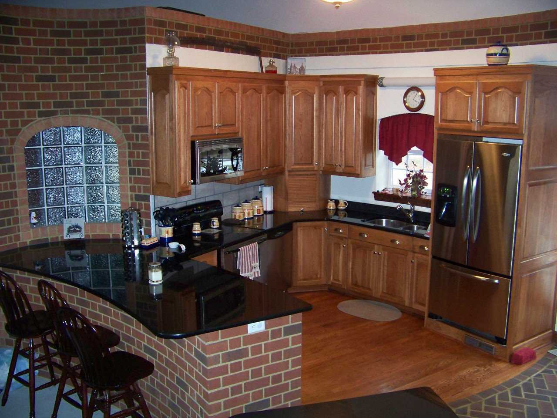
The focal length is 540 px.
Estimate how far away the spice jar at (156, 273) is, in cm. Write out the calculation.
Edges: (154, 261), (155, 284)
Actual size ≈ 16.7 cm
Size in the image = √((155 - 154)² + (284 - 261)²) = 23 px
Distance = focal length · actual size / size in the image = 540 · 16.7 / 23 = 392.1 cm
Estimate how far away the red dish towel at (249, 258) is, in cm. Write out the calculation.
Edges: (248, 244), (251, 279)
Actual size ≈ 35.5 cm
Size in the image = √((251 - 248)² + (279 - 244)²) = 35 px
Distance = focal length · actual size / size in the image = 540 · 35.5 / 35 = 547.7 cm
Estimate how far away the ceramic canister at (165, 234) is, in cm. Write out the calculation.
Edges: (165, 226), (165, 245)
Actual size ≈ 16.8 cm
Size in the image = 245 - 226 = 19 px
Distance = focal length · actual size / size in the image = 540 · 16.8 / 19 = 477.5 cm
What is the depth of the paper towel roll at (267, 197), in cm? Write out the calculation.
Edges: (267, 185), (267, 213)
Actual size ≈ 32.7 cm
Size in the image = 213 - 185 = 28 px
Distance = focal length · actual size / size in the image = 540 · 32.7 / 28 = 630.6 cm
